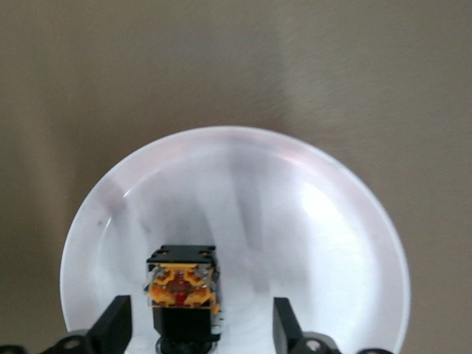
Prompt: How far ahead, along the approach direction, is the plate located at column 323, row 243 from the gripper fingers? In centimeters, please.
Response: ~1.1 cm

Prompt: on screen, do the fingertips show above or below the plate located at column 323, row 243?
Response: Below

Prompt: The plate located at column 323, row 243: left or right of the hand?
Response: Right

